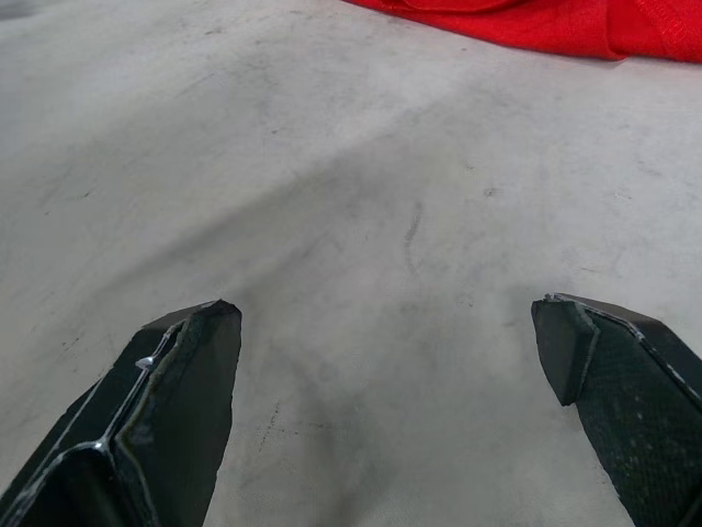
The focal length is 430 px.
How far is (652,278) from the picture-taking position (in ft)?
0.361

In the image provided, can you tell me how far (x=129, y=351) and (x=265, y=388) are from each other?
42mm

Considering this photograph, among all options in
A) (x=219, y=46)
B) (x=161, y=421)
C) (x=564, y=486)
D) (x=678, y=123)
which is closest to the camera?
(x=161, y=421)

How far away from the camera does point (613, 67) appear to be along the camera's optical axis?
0.165 meters

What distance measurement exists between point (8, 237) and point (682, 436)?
0.634ft

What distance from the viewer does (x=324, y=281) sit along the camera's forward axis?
120 mm

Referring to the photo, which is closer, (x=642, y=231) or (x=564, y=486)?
(x=564, y=486)

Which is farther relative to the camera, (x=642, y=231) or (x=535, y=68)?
(x=535, y=68)

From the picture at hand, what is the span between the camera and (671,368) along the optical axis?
64mm

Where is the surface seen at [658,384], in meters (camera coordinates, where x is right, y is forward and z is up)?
(0.048, 0.065, -0.019)

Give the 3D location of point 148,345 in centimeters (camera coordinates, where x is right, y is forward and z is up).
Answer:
(-3.4, 7.1, -1.4)

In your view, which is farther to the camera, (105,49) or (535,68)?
(105,49)

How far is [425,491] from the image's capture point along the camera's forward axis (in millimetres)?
87

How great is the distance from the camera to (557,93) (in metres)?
0.159

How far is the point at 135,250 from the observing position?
13.7 centimetres

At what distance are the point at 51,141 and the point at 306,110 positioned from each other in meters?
0.111

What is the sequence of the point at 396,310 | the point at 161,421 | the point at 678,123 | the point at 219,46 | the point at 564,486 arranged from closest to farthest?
the point at 161,421 < the point at 564,486 < the point at 396,310 < the point at 678,123 < the point at 219,46

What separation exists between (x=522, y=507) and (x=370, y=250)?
0.072 metres

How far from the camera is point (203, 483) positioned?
7.2 centimetres

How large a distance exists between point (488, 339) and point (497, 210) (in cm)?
4.3

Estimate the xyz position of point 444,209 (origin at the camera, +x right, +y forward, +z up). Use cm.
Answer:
(2.8, 12.9, 1.6)

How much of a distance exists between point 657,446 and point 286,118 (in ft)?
0.491

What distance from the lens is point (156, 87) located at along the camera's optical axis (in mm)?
191
